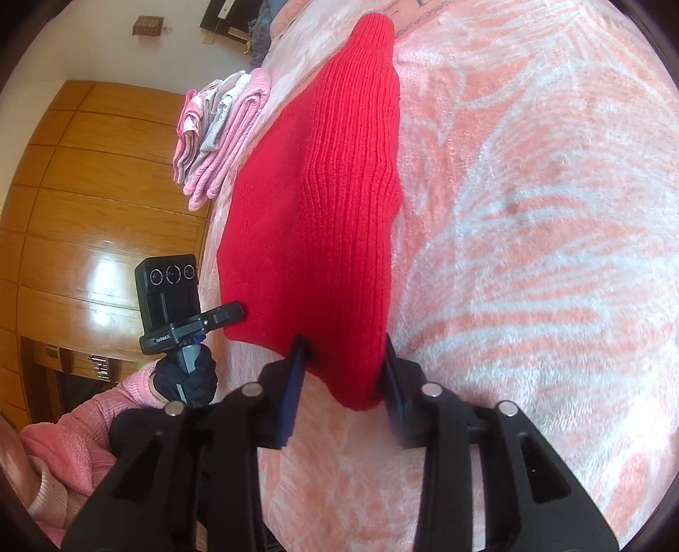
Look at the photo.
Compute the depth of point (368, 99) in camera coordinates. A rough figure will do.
12 cm.
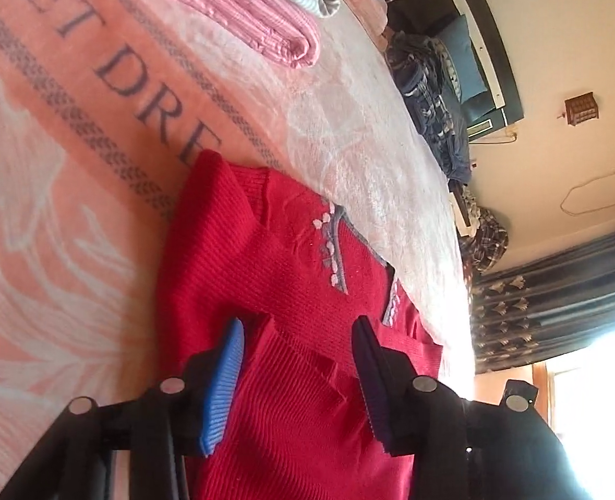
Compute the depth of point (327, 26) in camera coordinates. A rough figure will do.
54 cm.
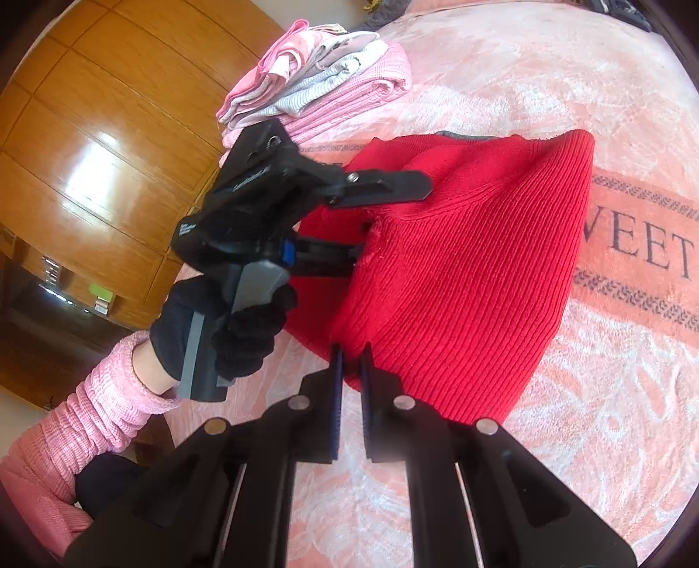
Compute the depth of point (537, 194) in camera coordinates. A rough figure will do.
15 cm.
